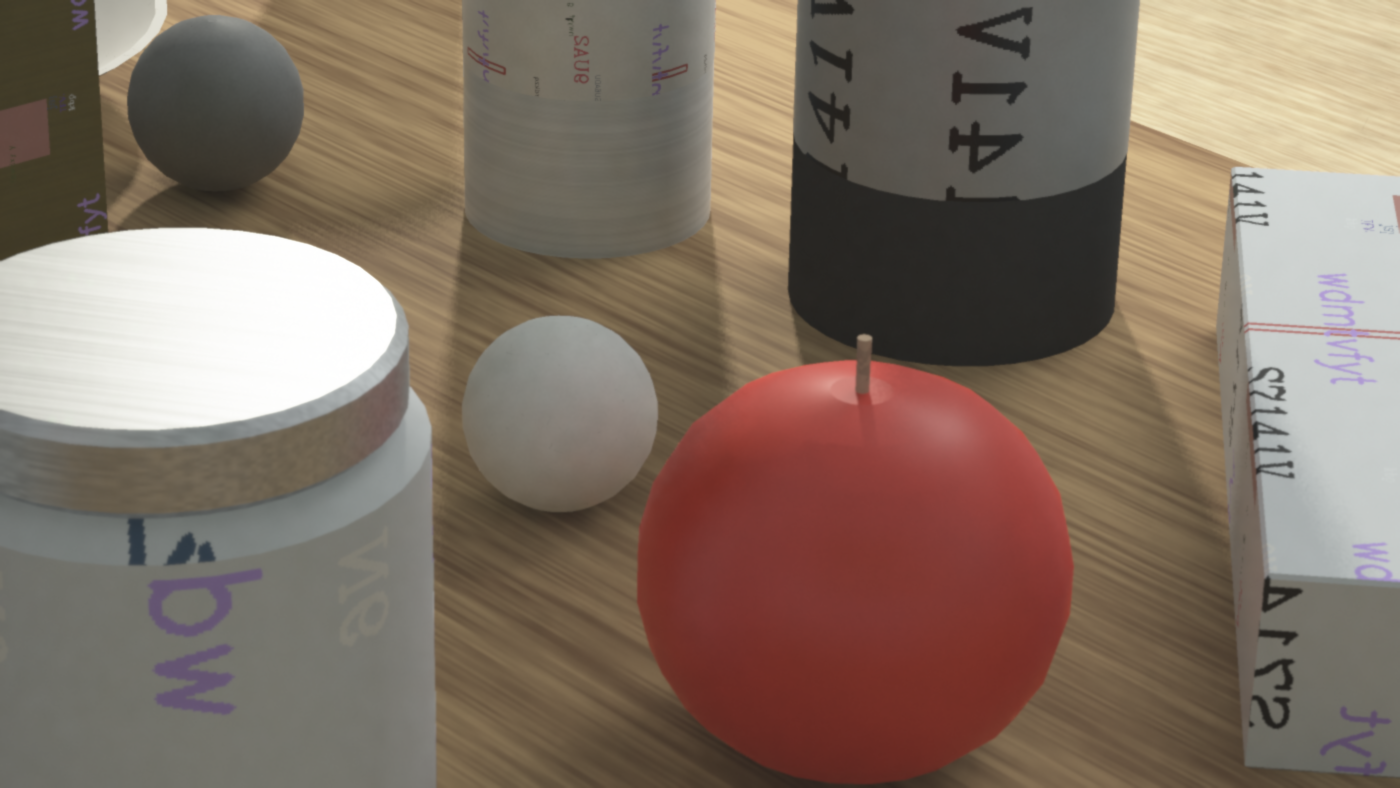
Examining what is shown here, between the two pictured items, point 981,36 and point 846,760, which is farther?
point 981,36

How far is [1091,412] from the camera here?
76.6cm

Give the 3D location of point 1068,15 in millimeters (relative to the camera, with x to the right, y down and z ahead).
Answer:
(79, -81, 752)

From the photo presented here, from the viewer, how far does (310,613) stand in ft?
1.757

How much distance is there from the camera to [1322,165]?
2639mm

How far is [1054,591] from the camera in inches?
24.03

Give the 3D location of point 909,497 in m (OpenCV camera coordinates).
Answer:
(0.035, 0.017, 0.594)

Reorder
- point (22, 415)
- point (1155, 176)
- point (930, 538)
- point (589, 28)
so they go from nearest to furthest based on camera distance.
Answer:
point (22, 415) < point (930, 538) < point (589, 28) < point (1155, 176)

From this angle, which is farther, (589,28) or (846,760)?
(589,28)

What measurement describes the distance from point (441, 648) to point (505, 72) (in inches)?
7.55

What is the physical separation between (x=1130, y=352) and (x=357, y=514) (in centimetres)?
29.8

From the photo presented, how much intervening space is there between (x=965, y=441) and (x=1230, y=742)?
0.285 feet

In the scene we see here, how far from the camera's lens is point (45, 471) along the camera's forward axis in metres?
0.521

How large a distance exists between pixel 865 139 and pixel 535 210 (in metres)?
0.097

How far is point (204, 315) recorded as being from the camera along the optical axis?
55.3 cm

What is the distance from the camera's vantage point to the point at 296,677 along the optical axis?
0.539m

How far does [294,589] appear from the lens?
532 mm
